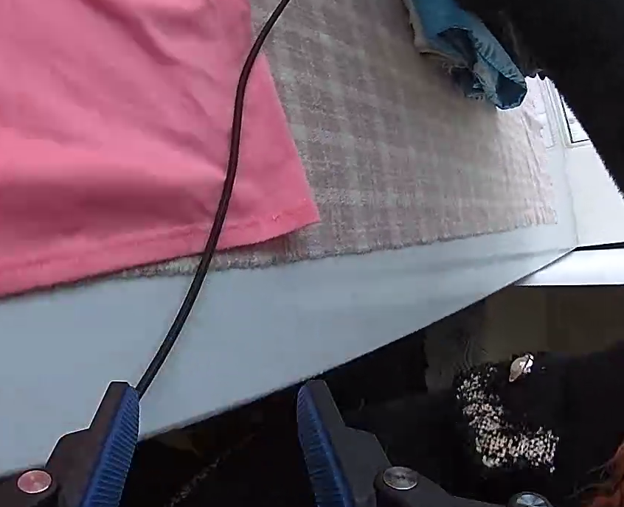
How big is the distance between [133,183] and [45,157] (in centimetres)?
3.7

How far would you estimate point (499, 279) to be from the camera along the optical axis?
0.53 metres

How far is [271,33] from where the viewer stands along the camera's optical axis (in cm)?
23.9

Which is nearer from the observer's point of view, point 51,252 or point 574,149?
point 51,252

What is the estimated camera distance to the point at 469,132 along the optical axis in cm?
49.3

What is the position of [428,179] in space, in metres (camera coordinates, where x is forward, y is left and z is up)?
(0.380, -0.102, 0.063)

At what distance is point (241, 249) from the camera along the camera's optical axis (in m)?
0.21

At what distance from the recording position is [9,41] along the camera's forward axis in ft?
0.42

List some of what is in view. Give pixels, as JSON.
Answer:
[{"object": "black cable", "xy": [234, 128]}]

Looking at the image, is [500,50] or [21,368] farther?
[500,50]

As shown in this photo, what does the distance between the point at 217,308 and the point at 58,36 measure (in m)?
0.13

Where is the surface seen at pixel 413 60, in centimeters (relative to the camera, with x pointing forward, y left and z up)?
(39.4, -10.2, 17.9)

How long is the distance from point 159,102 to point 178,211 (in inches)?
1.88

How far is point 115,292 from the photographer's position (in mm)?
159

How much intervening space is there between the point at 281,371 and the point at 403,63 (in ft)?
0.96

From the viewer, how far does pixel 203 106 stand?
195 mm

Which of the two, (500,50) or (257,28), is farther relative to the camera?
(500,50)

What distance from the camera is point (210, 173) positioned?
0.639 feet
